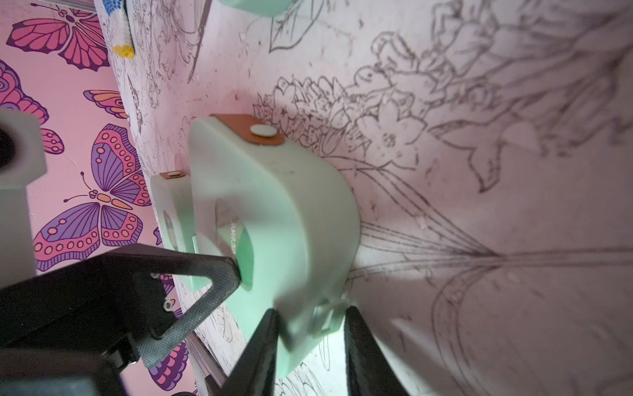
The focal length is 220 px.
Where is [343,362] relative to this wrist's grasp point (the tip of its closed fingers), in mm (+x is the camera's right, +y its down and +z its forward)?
(16, 31, 19)

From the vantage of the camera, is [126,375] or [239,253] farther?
[126,375]

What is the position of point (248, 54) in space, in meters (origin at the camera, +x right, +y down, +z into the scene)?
(-0.033, -0.067, 0.116)

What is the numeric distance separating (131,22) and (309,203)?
0.362 m

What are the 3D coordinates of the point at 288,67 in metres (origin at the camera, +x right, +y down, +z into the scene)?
(-0.010, -0.051, 0.097)

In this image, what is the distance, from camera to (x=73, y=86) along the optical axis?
18.52 inches

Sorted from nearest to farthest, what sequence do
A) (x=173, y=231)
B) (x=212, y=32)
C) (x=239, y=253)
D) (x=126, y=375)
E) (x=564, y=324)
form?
(x=564, y=324)
(x=239, y=253)
(x=212, y=32)
(x=173, y=231)
(x=126, y=375)

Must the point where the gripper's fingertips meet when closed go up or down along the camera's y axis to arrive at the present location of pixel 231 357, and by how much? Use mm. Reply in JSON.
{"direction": "down", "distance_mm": 139}

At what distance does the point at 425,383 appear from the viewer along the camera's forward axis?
0.081 m

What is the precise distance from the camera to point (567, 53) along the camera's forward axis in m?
0.043

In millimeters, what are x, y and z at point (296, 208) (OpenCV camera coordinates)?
(-5, 4, 74)

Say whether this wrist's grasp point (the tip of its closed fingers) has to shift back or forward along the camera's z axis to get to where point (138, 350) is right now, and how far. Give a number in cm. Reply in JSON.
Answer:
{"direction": "forward", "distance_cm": 3.8}

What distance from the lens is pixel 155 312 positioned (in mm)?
132

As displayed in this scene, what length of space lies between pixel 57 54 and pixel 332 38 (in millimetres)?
691

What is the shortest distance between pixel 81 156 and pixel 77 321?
20.67 inches

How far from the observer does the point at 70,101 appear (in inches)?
18.29

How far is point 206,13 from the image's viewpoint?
0.139 metres

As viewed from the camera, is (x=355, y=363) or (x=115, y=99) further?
(x=115, y=99)

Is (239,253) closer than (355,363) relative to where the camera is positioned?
No

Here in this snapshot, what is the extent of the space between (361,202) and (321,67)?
0.050m

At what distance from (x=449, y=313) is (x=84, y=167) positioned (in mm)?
666

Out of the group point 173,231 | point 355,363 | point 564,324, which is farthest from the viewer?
point 173,231

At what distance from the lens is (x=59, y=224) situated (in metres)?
0.441

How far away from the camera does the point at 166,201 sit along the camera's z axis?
216 millimetres

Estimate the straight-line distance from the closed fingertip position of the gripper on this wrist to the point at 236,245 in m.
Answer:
0.051

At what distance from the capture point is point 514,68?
0.048m

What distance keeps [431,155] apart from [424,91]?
17 millimetres
